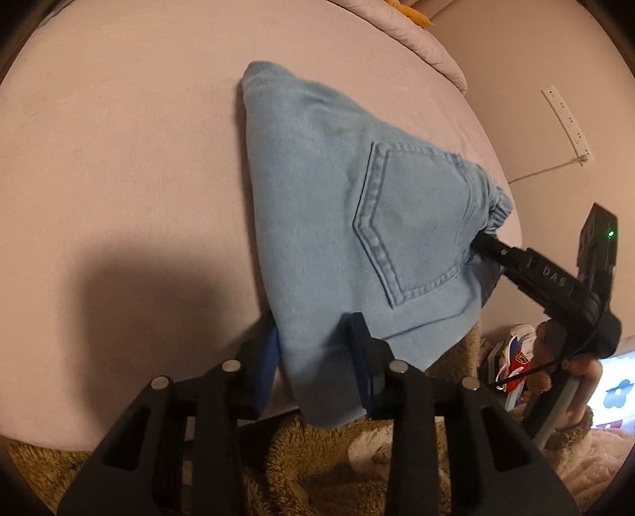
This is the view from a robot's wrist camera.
**Checking: how far is the spot at pixel (304, 305) from my camera right now? Answer in cm. Round it. Say it as you would aloud.**
eleven centimetres

**Which is closer: the spot at pixel (308, 157), the spot at pixel (346, 66)?**
the spot at pixel (308, 157)

**Which has the larger depth value, the spot at pixel (240, 81) or the spot at pixel (299, 247)?**
the spot at pixel (240, 81)

**Camera distance of the spot at pixel (130, 180)? Answer in cm. Round it. Say it as you would aloud.**
eight centimetres

**Range to the spot at pixel (204, 338)? Answer in cm. Round it. Say it as you would aloud.**
nine centimetres

